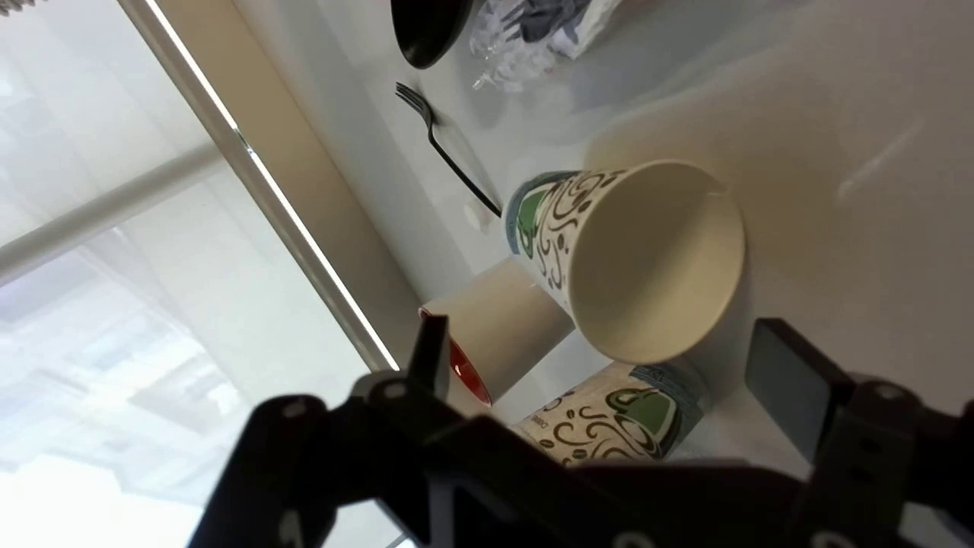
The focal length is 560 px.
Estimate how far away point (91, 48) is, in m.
0.908
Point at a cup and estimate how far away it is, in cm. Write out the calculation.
Location: (627, 234)
Endpoints: (532, 275), (743, 252)
Size in the image = sqrt((743 - 532)^2 + (275 - 252)^2) = 212 px
Physical size: about 9.6 cm
Depth = focal length * physical size / size in the image = 560 * 9.6 / 212 = 25.4 cm
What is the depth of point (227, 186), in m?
1.010
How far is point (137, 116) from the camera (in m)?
0.948
